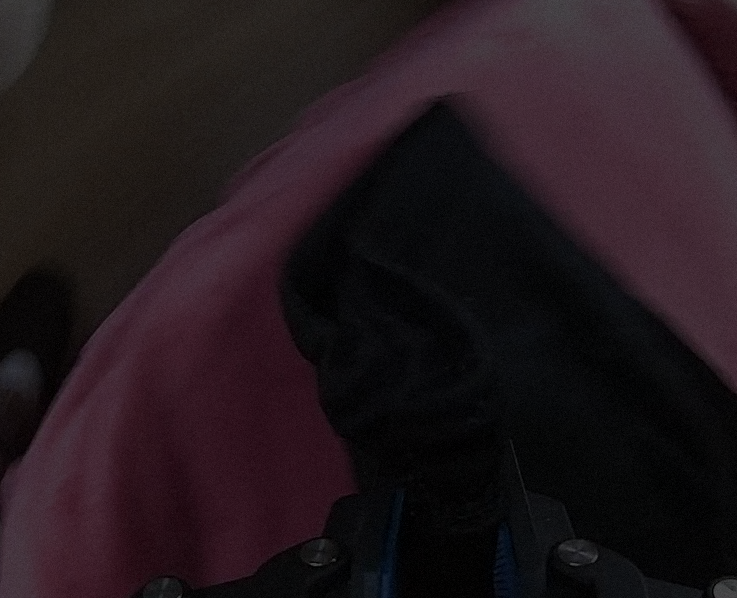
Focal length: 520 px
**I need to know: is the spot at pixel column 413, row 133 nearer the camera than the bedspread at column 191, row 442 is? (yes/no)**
No

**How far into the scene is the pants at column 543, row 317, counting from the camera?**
20.5cm

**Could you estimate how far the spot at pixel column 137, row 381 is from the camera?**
13.9cm

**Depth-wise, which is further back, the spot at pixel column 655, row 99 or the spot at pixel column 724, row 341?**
The spot at pixel column 655, row 99

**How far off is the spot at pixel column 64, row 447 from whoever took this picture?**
12.4cm

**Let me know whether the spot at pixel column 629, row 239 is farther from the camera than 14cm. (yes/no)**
Yes

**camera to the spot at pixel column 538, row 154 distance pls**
27.8cm

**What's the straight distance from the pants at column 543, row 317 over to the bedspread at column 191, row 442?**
14.4cm

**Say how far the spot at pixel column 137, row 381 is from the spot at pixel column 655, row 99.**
54.3cm

